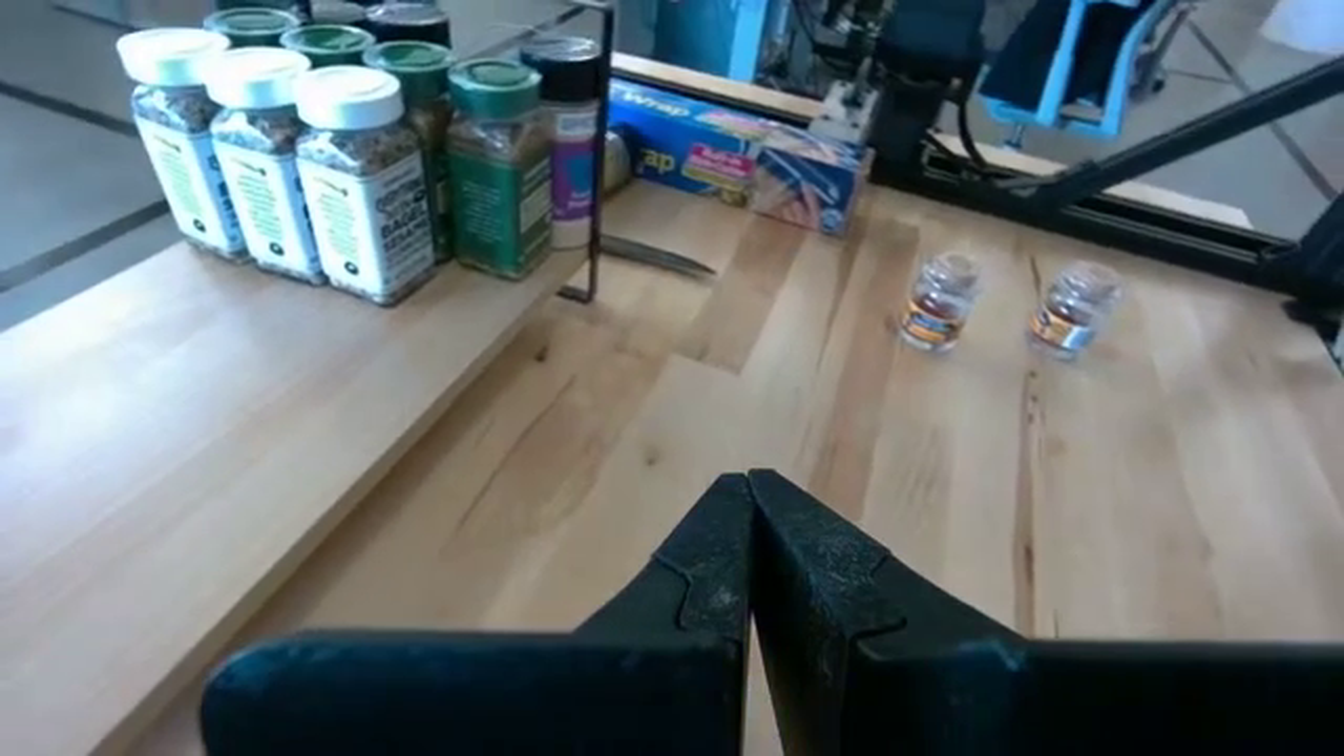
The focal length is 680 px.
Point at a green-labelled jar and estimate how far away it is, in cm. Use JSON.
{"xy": [496, 135], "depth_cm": 32.2}
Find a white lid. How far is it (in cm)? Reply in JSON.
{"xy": [164, 53], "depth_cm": 30.0}
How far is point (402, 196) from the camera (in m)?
0.329
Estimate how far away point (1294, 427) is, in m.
0.443
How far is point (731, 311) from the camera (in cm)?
46.3
